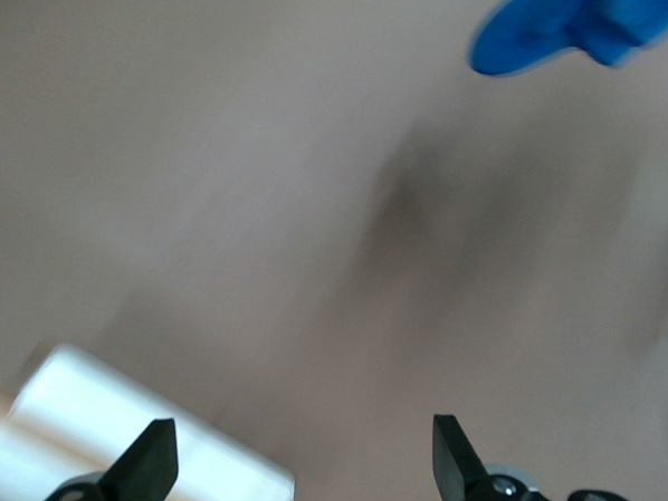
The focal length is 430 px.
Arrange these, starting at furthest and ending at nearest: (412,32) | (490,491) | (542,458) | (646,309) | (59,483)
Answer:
(646,309) > (412,32) > (542,458) > (59,483) > (490,491)

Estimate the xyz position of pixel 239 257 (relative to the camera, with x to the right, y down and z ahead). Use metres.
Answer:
(-0.091, 0.007, 0.418)

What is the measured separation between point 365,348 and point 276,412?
10.9 cm

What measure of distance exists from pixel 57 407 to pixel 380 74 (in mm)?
467

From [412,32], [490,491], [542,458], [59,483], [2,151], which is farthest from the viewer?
[412,32]

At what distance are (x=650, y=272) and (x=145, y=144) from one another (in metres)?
0.672

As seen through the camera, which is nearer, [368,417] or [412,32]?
[368,417]

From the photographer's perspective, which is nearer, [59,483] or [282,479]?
[59,483]

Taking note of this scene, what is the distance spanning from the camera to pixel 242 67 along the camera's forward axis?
45.6 cm

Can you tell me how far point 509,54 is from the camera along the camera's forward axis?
0.322 metres

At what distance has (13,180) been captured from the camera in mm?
365

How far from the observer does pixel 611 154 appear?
0.626 m

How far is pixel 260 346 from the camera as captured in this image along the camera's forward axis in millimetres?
408

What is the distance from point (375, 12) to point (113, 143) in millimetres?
342

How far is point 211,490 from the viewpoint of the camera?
353 mm

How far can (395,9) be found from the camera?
53.8cm

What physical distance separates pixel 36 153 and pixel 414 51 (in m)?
0.425

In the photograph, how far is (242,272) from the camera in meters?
0.416

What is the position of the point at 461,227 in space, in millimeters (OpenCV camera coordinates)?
(151, -28, 513)

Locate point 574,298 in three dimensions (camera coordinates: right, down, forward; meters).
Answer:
(0.310, 0.062, 0.553)

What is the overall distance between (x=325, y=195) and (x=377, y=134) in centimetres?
10.1

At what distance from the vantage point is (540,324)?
1.726 feet

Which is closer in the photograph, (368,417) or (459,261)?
(368,417)
